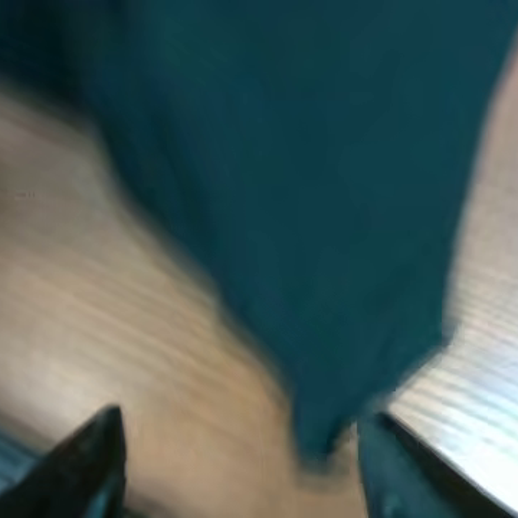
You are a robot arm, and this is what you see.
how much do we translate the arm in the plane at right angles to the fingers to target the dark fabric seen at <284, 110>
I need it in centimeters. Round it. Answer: right: 1, up: 4
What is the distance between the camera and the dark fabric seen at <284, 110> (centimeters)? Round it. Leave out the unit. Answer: 22
